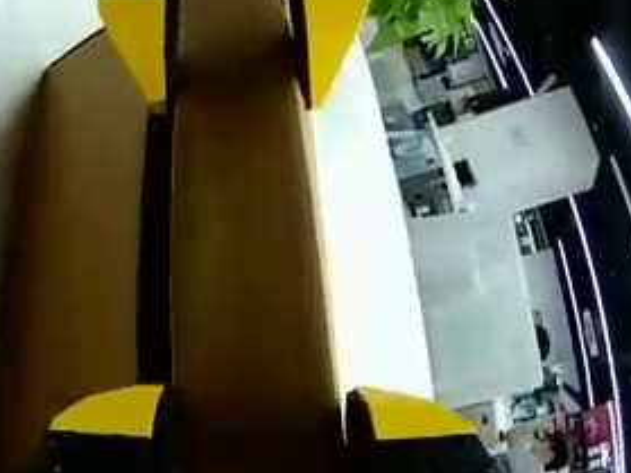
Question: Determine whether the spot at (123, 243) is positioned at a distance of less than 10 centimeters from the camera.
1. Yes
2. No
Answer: 2.

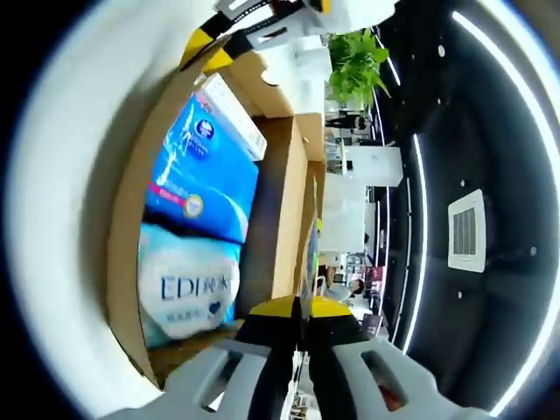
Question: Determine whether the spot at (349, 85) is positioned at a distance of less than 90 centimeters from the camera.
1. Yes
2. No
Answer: 1.

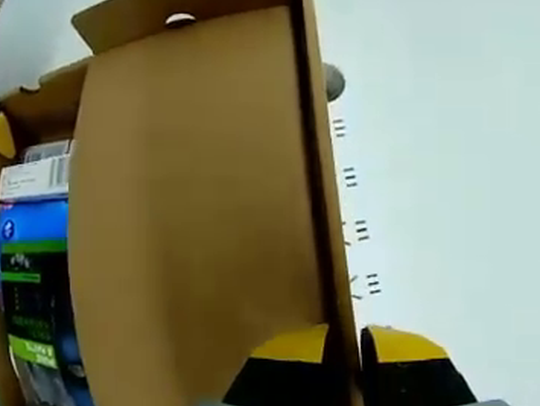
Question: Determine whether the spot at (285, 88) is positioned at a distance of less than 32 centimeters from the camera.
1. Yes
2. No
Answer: 1.

